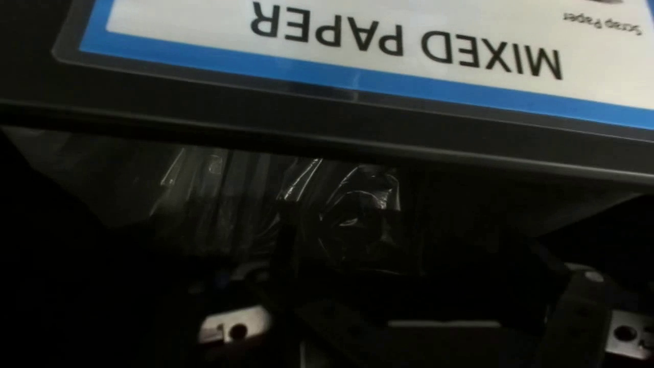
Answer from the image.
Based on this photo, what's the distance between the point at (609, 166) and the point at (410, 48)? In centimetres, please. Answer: 10.2 centimetres
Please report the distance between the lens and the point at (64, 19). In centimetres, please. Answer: 14.1 centimetres
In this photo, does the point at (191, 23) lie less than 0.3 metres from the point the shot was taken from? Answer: yes
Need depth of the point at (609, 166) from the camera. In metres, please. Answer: 0.165 metres
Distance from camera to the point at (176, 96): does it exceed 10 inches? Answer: no
